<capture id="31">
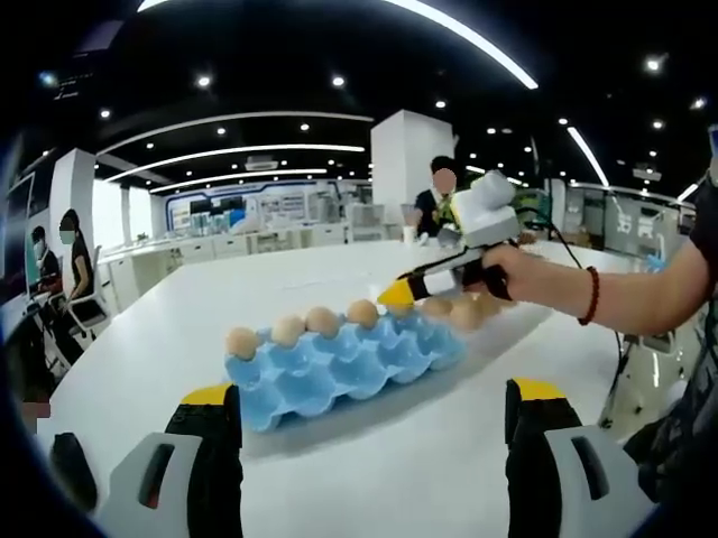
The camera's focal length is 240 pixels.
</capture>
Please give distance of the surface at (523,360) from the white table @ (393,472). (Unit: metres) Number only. 0.21
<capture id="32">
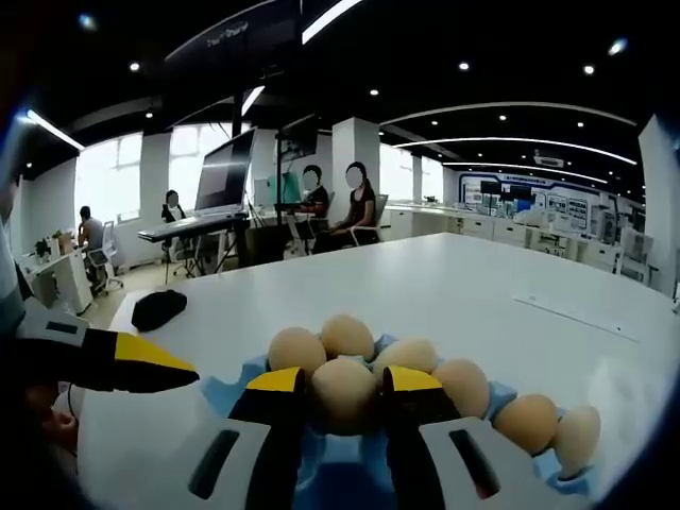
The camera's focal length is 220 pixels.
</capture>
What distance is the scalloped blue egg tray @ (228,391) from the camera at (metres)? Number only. 0.12
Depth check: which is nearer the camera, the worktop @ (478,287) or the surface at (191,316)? surface at (191,316)
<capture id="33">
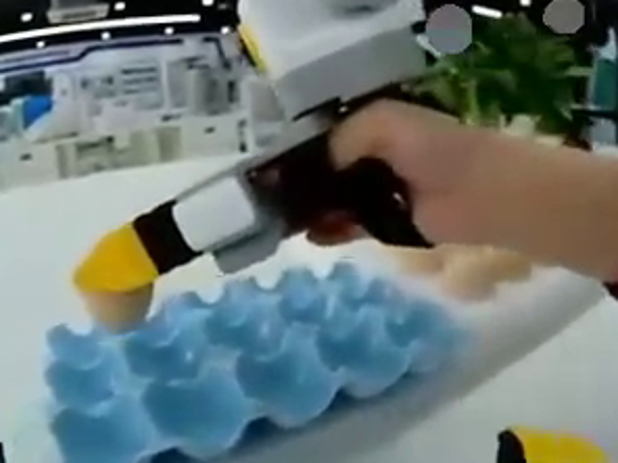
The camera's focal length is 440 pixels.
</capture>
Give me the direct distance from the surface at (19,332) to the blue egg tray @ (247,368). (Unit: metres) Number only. 0.23
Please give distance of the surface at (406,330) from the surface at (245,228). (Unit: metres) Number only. 0.15
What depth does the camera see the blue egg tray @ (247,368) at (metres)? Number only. 0.22
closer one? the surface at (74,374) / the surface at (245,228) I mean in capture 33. surface at (245,228)
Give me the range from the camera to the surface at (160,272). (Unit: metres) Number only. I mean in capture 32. 2.87
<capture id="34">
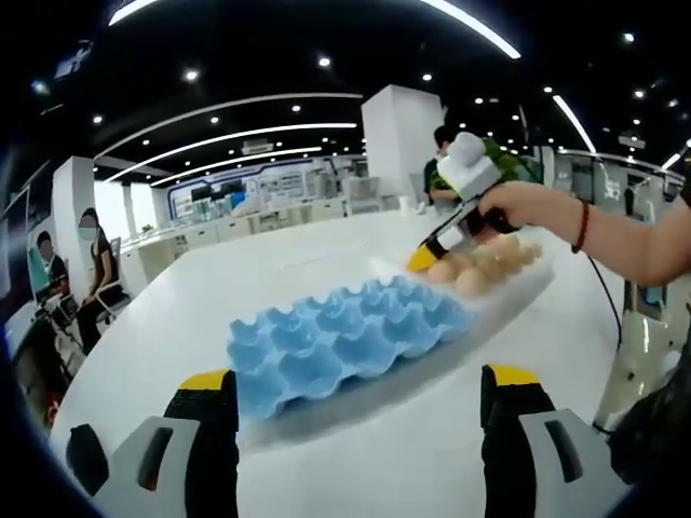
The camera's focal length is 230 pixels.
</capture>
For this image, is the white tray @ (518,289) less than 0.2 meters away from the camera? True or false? false
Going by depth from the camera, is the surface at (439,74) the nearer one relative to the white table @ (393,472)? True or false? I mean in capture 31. false
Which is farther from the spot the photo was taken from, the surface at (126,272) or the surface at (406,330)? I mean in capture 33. surface at (406,330)
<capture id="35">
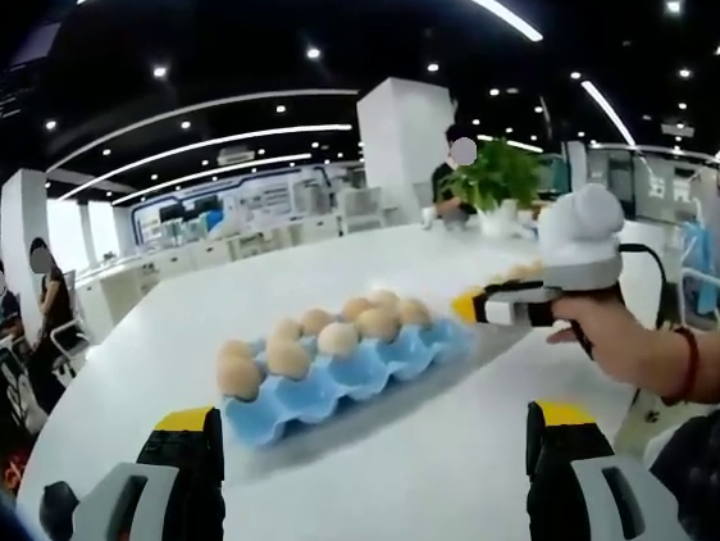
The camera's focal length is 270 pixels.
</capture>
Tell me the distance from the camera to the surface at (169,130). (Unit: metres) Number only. 3.44
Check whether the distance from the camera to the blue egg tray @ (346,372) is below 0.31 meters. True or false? true
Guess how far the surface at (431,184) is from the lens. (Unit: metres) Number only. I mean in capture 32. 5.79
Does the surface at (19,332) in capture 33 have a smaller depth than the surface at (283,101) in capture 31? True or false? true
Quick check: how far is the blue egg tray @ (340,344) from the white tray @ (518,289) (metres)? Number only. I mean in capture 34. 0.25
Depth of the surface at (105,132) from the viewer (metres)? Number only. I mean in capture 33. 2.81
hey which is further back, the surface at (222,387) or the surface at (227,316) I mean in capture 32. surface at (227,316)
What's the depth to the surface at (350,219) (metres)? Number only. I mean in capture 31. 3.20
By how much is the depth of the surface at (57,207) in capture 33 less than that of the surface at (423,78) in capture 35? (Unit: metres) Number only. 2.54
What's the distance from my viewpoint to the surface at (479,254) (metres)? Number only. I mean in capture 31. 0.24
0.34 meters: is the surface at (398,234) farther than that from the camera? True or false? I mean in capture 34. true
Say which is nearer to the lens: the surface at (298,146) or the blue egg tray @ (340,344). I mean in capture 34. blue egg tray @ (340,344)
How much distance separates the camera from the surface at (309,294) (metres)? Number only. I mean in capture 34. 0.38
